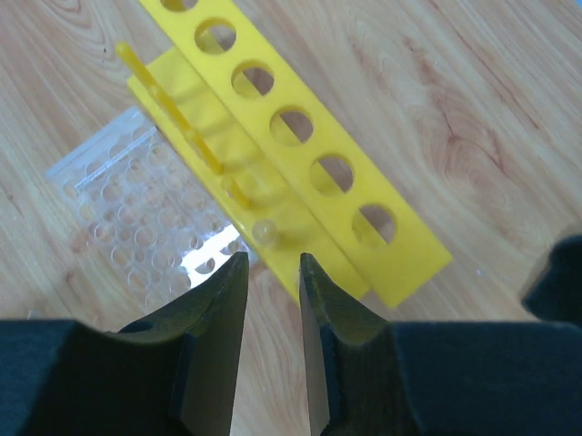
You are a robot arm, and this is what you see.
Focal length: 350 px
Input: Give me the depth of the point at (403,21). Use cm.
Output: 28.2 cm
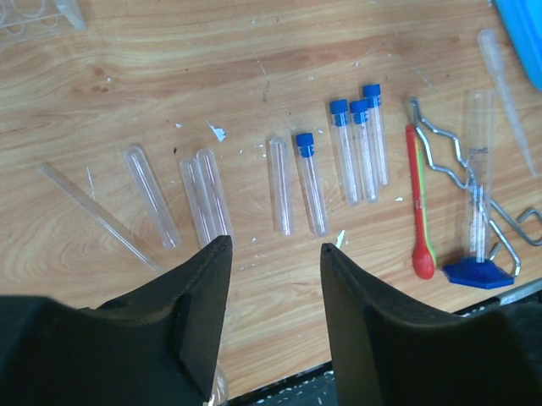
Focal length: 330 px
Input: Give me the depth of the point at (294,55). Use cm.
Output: 24.2 cm
